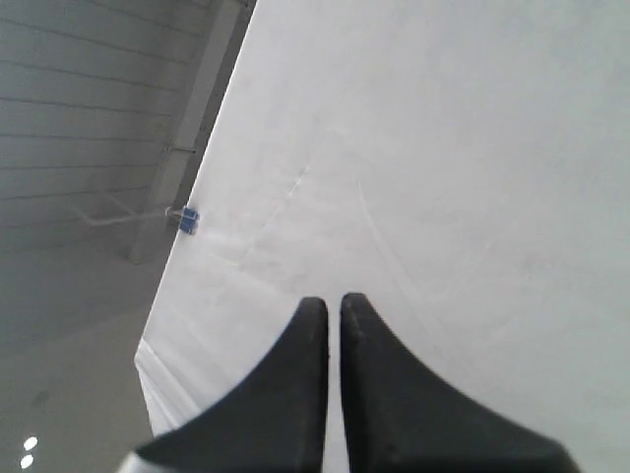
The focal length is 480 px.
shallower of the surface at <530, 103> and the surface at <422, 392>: The surface at <422, 392>
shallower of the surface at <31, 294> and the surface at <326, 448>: The surface at <326, 448>
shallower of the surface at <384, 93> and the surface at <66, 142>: The surface at <384, 93>
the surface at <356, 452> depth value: 9 centimetres
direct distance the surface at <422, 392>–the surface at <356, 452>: 3 centimetres
